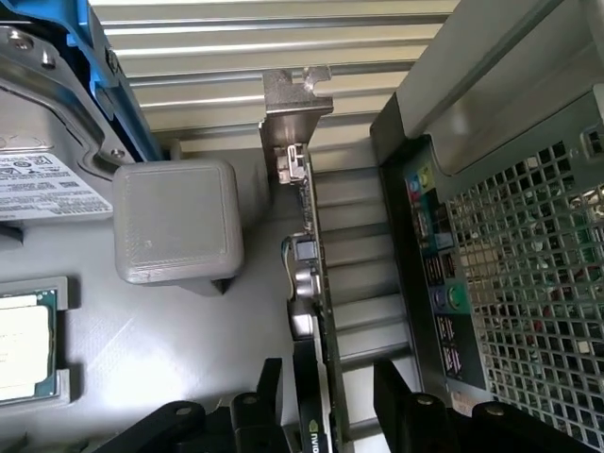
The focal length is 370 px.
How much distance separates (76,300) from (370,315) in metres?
0.171

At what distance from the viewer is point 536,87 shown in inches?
5.16

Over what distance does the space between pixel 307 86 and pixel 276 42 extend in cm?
18.9

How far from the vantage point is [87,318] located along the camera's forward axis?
7.94 inches

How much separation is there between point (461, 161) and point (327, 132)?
102mm

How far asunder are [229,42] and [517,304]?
0.241 meters

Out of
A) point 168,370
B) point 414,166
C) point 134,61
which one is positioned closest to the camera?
point 168,370

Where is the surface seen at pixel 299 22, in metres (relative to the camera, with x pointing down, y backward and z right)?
(-0.155, -0.273, -0.001)

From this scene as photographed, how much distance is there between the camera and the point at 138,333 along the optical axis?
0.205m

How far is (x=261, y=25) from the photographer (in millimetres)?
267

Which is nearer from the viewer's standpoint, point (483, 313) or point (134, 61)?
point (483, 313)

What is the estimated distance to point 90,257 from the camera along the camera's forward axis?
20.8 cm

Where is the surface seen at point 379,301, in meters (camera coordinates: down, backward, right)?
(0.045, -0.239, 0.051)

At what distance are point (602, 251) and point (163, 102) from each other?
0.797 feet

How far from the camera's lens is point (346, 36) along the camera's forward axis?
10.91 inches

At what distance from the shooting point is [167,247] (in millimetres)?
82

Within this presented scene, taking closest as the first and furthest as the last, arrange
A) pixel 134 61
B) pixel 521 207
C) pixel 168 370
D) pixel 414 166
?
pixel 521 207
pixel 168 370
pixel 414 166
pixel 134 61

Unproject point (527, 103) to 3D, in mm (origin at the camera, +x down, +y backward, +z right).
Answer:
(-48, -137, 84)

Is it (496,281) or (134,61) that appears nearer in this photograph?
(496,281)

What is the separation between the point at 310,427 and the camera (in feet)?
0.462

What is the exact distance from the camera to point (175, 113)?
0.797 ft

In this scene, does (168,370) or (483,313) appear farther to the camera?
(168,370)

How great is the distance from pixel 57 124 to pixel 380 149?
0.598 feet
